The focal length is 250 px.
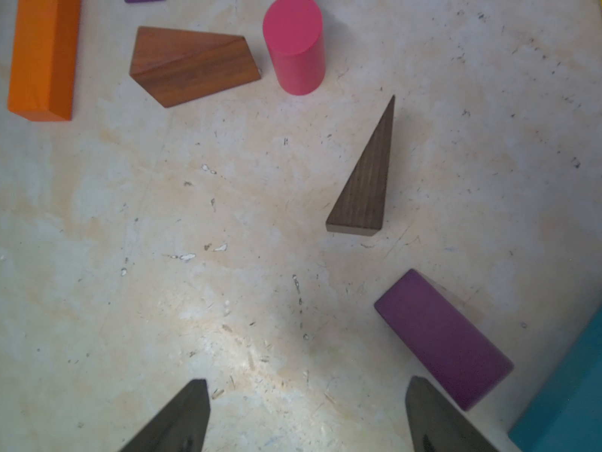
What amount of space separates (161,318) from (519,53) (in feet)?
0.826

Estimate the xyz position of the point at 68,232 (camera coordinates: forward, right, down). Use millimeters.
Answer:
(171, -152, 4)

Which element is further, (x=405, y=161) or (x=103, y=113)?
(x=103, y=113)

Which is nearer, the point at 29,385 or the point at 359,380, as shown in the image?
the point at 359,380

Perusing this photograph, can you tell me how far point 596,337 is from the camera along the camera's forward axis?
11.3 centimetres

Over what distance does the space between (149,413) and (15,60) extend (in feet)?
0.722

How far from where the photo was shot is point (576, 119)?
13.3 centimetres

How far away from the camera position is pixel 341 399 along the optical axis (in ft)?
0.440

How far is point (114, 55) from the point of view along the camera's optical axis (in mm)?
181

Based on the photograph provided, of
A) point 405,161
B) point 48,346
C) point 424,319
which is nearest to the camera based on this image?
point 424,319

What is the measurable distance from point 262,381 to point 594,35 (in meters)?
0.255

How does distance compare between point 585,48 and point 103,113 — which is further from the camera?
point 103,113

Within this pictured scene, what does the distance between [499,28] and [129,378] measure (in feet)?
0.947

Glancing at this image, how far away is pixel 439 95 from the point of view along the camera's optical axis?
0.477ft

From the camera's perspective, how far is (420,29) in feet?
0.497

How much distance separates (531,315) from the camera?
0.125m

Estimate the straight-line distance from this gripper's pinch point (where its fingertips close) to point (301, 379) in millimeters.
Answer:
53

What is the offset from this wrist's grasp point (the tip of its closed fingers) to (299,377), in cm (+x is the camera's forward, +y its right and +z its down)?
(4.7, -0.5, 2.4)

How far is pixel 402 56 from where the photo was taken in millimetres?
151

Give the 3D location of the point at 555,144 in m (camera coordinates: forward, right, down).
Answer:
(0.133, 0.137, -0.041)

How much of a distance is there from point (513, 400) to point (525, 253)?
0.071 metres

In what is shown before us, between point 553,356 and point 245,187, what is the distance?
18.6 centimetres

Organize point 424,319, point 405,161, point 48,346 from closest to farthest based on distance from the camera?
point 424,319
point 405,161
point 48,346

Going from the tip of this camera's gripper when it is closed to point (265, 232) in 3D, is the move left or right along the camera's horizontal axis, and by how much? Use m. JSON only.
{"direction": "left", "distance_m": 0.025}

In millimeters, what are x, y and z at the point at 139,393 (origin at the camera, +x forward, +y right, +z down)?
(152, -98, 94)

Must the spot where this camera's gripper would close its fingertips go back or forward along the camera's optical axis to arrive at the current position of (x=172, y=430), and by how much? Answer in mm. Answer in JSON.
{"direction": "back", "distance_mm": 25}

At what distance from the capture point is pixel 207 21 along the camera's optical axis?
0.174 m
